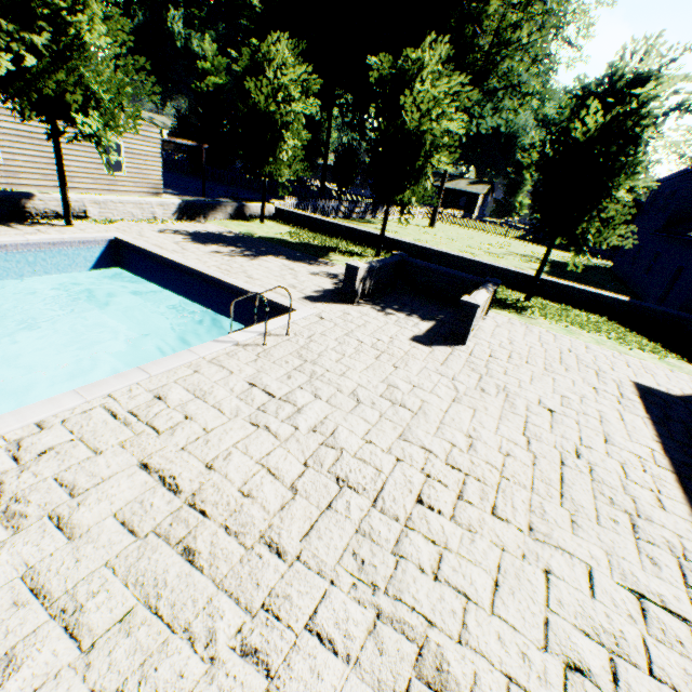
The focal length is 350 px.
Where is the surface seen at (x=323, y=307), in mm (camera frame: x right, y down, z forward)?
(-566, -980, 8836)

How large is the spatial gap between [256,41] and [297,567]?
7072 centimetres

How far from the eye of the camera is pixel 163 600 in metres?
2.61

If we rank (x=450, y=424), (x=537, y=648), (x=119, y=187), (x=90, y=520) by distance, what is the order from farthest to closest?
(x=119, y=187), (x=450, y=424), (x=90, y=520), (x=537, y=648)

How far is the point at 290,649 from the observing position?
2.48m

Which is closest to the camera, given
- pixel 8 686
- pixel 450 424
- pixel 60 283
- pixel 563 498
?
pixel 8 686

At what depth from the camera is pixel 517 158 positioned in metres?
63.9

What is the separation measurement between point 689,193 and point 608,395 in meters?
21.5

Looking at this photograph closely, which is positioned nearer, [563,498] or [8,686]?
[8,686]

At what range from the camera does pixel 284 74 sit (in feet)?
49.9

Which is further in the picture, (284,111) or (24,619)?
(284,111)

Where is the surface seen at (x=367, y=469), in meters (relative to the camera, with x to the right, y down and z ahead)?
(0.25, 1.49, 4.16)

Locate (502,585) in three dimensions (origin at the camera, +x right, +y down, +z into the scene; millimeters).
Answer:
(1440, 2208, 3189)

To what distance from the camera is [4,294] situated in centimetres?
937

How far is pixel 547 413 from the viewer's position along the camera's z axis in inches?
241

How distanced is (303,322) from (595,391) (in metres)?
6.39

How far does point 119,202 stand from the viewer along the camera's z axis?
13.1 meters

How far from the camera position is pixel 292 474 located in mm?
3900

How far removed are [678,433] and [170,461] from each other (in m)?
8.42

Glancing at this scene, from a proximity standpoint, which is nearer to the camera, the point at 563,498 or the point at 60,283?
the point at 563,498

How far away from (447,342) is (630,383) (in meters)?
4.32

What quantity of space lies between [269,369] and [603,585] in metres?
4.89

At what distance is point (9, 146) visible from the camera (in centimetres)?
1430
